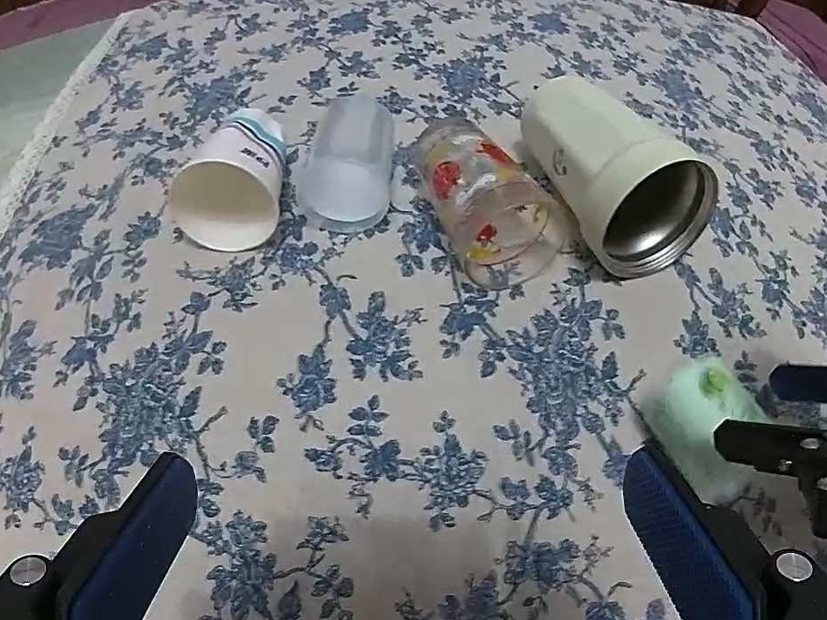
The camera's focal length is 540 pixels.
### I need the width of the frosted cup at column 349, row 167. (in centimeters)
6.0

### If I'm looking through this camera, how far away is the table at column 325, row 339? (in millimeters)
301

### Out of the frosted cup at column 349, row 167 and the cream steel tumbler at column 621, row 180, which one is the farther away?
frosted cup

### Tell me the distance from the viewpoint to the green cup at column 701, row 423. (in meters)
0.224

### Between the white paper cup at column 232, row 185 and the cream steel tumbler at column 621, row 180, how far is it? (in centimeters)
22.4

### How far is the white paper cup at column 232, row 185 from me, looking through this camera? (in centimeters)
30.8

